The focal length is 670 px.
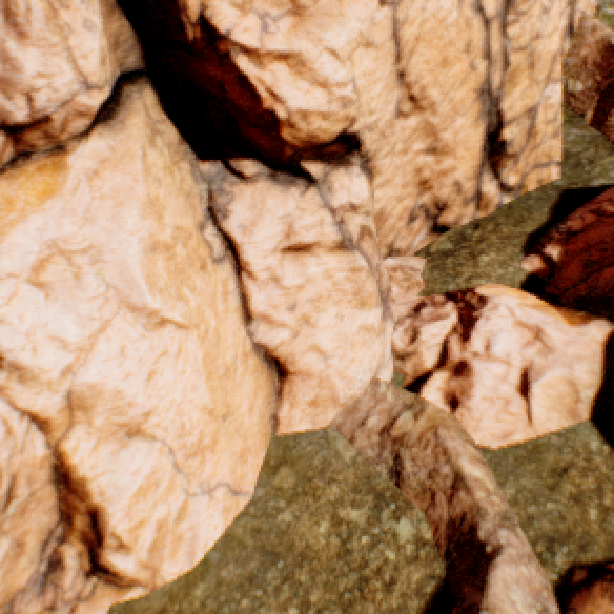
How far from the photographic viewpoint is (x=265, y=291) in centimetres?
1929

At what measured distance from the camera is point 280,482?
18489mm

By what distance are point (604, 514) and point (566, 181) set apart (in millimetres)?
14665

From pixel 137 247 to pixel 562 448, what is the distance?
1273 centimetres

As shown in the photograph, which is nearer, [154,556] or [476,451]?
[154,556]

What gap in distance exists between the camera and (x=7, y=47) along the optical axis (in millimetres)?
15613

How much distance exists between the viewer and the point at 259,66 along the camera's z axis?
16.6 metres

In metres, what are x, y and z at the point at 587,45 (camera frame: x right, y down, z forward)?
(14.08, -13.12, 31.08)

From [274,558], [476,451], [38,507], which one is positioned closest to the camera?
[38,507]

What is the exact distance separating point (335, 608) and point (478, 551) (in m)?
3.54

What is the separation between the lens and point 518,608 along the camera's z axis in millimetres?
15172

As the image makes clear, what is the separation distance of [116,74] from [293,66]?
4588mm

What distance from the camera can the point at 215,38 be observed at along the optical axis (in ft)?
53.9

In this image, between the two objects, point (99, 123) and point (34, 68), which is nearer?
point (34, 68)

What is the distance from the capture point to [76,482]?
1584cm

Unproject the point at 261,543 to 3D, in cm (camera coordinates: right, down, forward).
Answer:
(-98, 556, 1728)

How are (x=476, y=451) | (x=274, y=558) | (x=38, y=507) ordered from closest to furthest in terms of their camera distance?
(x=38, y=507) → (x=274, y=558) → (x=476, y=451)

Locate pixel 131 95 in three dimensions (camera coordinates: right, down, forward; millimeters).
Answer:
(-4629, -5717, 17964)

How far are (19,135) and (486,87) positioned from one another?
14091 millimetres

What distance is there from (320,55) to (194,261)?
6.39 meters

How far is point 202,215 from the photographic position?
1913cm

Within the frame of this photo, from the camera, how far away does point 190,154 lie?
1940cm
